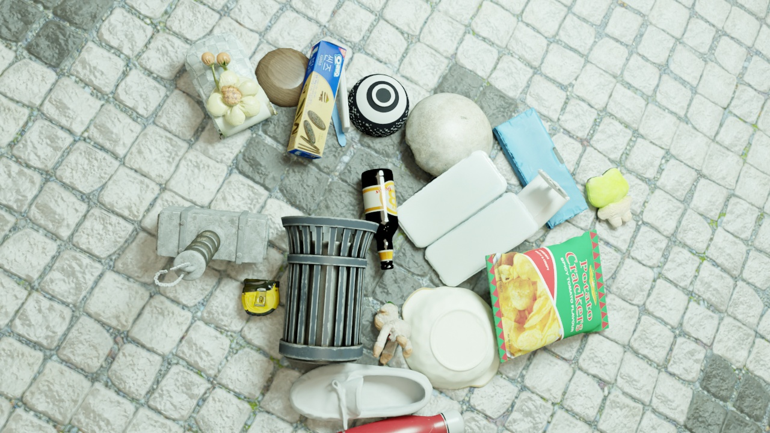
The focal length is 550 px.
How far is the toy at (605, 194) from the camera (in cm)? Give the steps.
Endpoints: (592, 177), (621, 225)
True size ≈ 11.3 cm
Size in pixels = √((621 − 592)² + (225 − 177)²) = 56 px
Distance from the camera = focal length × true size ÷ size in pixels = 550 × 11.3 ÷ 56 = 111.0 cm
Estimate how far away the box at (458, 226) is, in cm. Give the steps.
Endpoints: (412, 243), (503, 177)
True size ≈ 20.6 cm
Size in pixels = √((503 − 412)² + (243 − 177)²) = 112 px
Distance from the camera = focal length × true size ÷ size in pixels = 550 × 20.6 ÷ 112 = 101.2 cm
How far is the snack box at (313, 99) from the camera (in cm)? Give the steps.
Endpoints: (330, 42), (302, 156)
True size ≈ 21.4 cm
Size in pixels = √((330 − 302)² + (156 − 42)²) = 117 px
Distance from the camera = focal length × true size ÷ size in pixels = 550 × 21.4 ÷ 117 = 100.6 cm
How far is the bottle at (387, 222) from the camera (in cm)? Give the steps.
Endpoints: (376, 168), (386, 269)
True size ≈ 18.5 cm
Size in pixels = √((386 − 376)² + (269 − 168)²) = 101 px
Distance from the camera = focal length × true size ÷ size in pixels = 550 × 18.5 ÷ 101 = 100.7 cm
